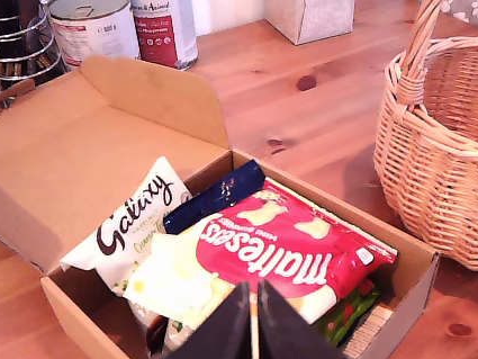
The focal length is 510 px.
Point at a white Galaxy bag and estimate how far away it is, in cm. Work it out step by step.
Location: (133, 231)
Endpoints: (97, 272), (182, 182)
Size in the image = sqrt((182 - 97)^2 + (272 - 182)^2) = 124 px
Actual size: about 9.6 cm
Distance = focal length * actual size / size in the image = 510 * 9.6 / 124 = 39.5 cm
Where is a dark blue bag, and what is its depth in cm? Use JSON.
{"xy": [212, 197], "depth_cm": 41.2}
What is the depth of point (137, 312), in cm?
34.4
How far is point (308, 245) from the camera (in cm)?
35.1
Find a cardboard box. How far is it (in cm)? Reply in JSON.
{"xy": [83, 181], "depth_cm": 44.6}
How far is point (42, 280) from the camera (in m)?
0.350
